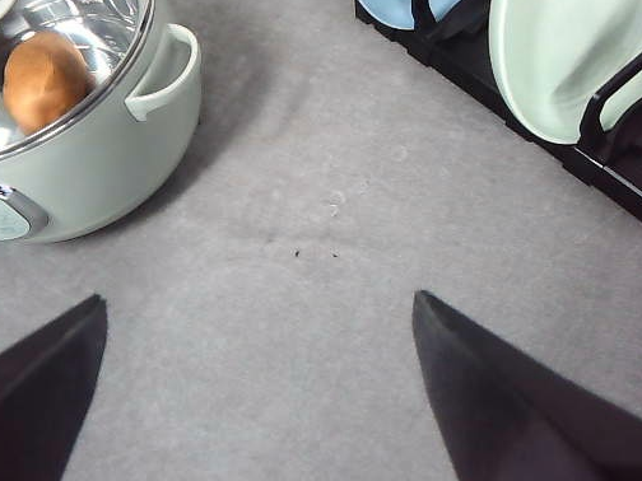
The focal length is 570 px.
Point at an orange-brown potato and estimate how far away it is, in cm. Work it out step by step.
Location: (46, 68)
Edge pixels: (5, 103), (79, 54)
Apparent span = √((79 − 5)² + (103 − 54)²) = 89 px
True span ≈ 7.3 cm
Depth = focal length × true span ÷ apparent span = 570 × 7.3 ÷ 89 = 46.8 cm
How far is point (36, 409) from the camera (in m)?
0.091
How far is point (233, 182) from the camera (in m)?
0.482
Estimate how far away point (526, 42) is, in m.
0.388
